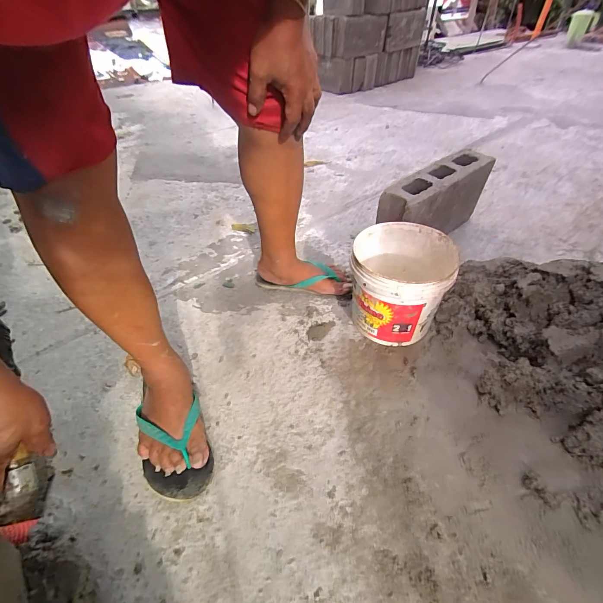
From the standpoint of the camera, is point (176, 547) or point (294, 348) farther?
point (294, 348)

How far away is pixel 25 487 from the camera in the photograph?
14.62 inches

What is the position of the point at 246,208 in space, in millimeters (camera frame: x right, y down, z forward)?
(-192, -326, 1175)

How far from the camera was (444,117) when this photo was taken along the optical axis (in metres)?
1.85

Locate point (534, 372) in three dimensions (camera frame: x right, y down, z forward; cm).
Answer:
(41.7, 12.6, 59.8)

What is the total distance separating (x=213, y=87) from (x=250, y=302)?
0.46 m

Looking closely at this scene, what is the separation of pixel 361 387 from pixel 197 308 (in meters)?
0.43

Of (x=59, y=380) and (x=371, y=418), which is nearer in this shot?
(x=371, y=418)

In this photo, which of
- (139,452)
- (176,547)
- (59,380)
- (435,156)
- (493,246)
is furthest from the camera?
(435,156)

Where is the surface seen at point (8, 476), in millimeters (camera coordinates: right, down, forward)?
(-323, 193, 368)

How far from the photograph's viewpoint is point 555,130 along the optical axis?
69.53 inches

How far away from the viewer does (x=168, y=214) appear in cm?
112.1

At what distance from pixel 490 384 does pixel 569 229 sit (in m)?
0.78

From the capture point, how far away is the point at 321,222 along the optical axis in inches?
42.84

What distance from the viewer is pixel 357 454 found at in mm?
552

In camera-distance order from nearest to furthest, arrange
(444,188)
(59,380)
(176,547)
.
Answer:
1. (176,547)
2. (59,380)
3. (444,188)

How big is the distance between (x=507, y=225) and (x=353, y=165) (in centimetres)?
66.5

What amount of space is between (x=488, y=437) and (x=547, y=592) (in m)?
0.20

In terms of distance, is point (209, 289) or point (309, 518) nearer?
point (309, 518)

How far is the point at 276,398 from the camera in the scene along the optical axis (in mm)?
624

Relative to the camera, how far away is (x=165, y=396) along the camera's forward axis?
550 millimetres

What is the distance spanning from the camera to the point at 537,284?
25.75 inches

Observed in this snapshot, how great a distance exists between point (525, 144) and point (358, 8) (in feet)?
4.63
